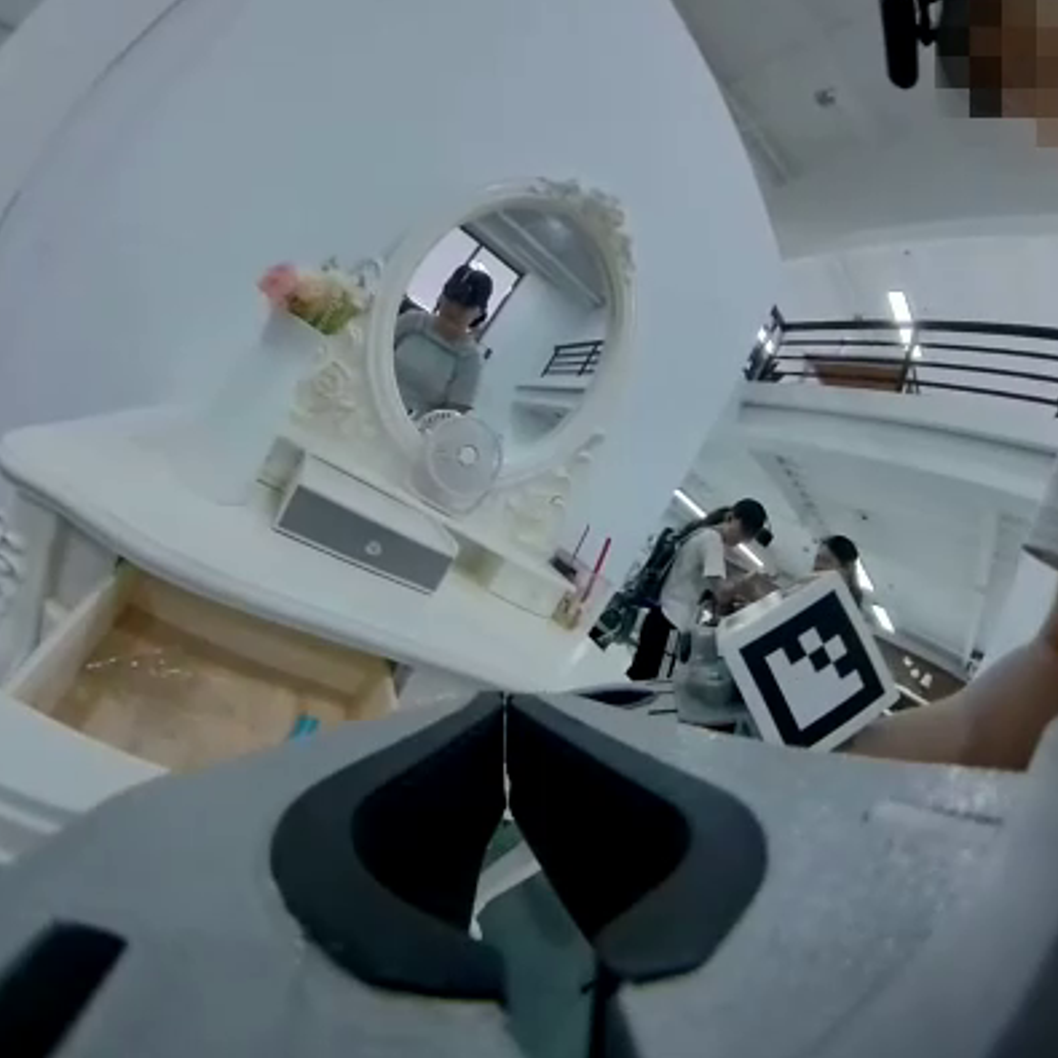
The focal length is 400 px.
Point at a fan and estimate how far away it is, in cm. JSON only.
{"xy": [459, 464], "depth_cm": 72.4}
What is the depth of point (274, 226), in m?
0.584
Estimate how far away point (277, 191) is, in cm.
56.7
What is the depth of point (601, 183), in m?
0.764
